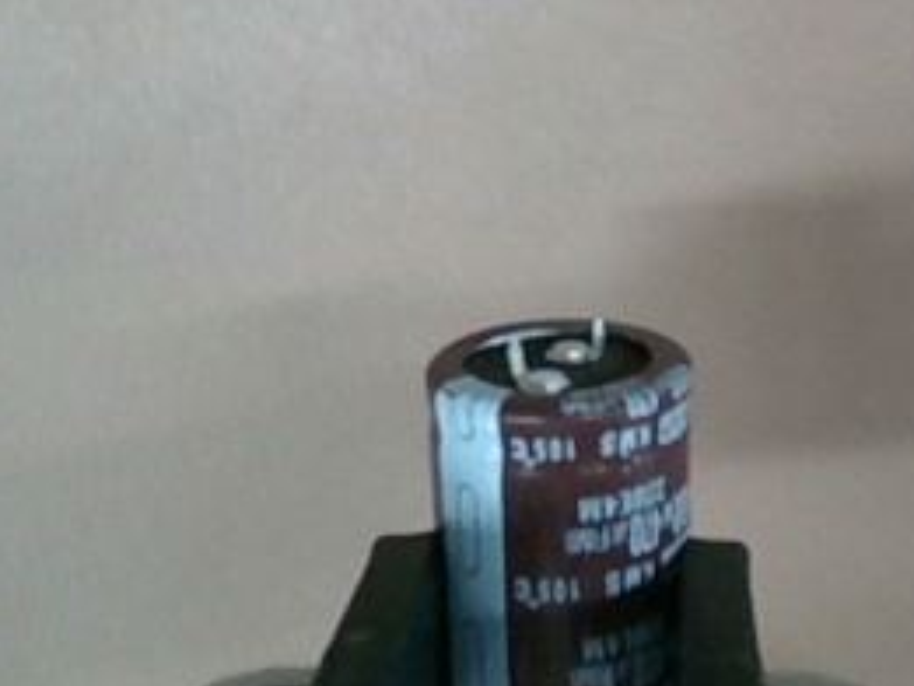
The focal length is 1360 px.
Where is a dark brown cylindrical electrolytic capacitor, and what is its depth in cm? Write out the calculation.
Position in the image: (565, 544)
Edges: (442, 553), (681, 553)
Apparent span = 681 - 442 = 239 px
Real span ~ 2.6 cm
Depth = focal length * real span / apparent span = 1360 * 2.6 / 239 = 14.8 cm
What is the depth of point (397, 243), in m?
0.24
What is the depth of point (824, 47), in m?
0.23
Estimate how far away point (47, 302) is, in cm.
24.6
